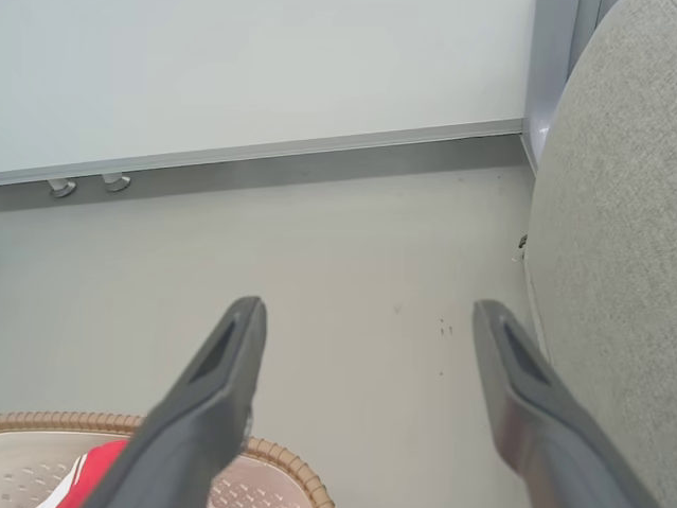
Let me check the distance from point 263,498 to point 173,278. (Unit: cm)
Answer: 36.5cm.
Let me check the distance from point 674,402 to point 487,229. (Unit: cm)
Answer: 44.4cm.
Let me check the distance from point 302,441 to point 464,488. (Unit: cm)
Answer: 14.1cm.
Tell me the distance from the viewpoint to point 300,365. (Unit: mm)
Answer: 506mm.
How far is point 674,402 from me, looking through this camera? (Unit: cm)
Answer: 16.8cm.
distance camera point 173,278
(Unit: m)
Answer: 0.624m.
